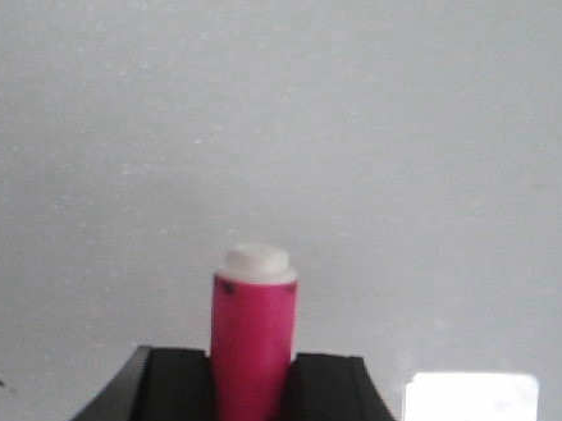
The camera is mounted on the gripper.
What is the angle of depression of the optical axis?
83°
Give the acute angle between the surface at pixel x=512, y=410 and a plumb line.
90°
